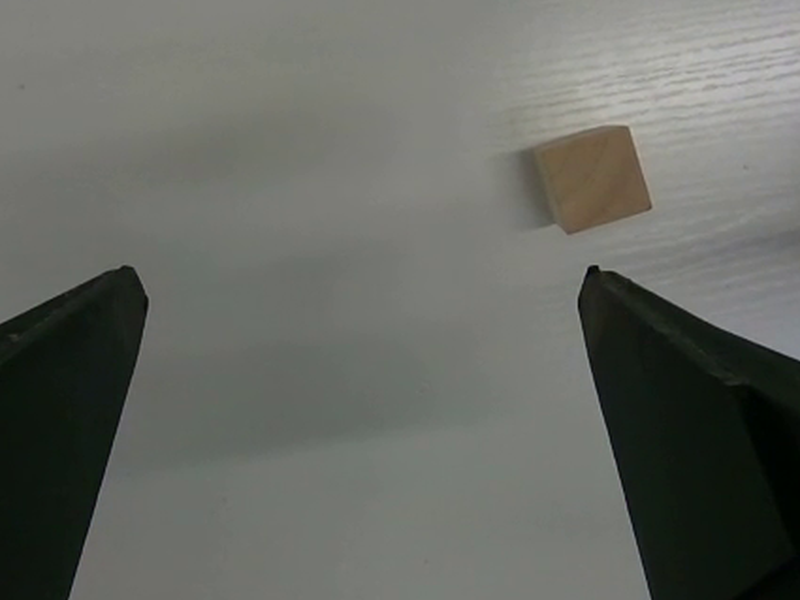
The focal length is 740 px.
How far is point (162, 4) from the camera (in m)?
0.28
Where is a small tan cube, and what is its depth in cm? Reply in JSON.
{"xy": [593, 177], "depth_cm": 24.4}
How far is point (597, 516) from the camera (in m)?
0.28
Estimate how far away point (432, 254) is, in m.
0.28
